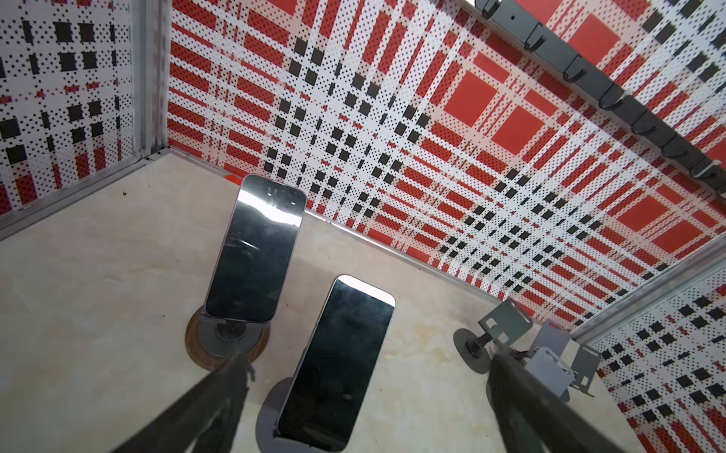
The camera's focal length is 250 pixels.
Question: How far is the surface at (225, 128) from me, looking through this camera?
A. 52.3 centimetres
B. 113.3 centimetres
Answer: A.

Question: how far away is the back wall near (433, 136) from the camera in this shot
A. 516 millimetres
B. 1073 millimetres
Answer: A.

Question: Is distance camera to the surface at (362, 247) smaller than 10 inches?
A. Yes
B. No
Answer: B.

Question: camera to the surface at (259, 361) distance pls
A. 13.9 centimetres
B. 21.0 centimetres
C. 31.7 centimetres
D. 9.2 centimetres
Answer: C.

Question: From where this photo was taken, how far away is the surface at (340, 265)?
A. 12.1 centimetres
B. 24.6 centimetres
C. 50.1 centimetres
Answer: C.

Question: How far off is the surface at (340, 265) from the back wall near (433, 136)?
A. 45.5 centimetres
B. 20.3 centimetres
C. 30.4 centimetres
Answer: C.

